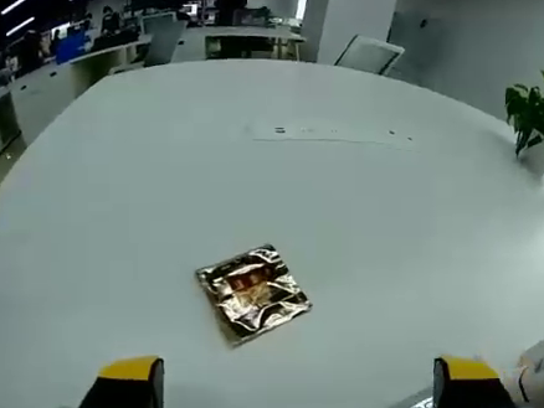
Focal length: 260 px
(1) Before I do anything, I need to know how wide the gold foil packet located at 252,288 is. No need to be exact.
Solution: The span of the gold foil packet located at 252,288 from edge to edge is 6 cm.
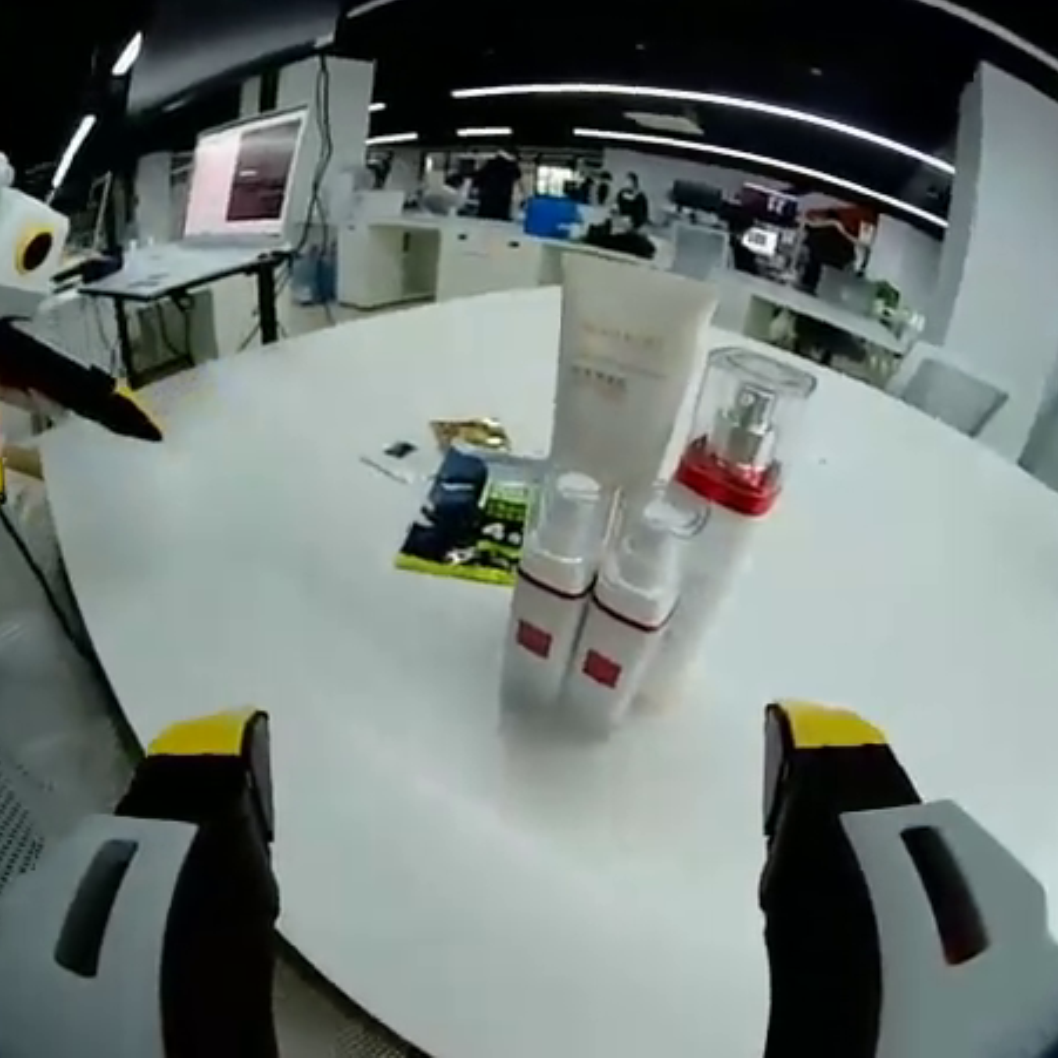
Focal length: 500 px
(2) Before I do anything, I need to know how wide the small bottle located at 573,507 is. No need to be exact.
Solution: The span of the small bottle located at 573,507 from edge to edge is 3 cm.
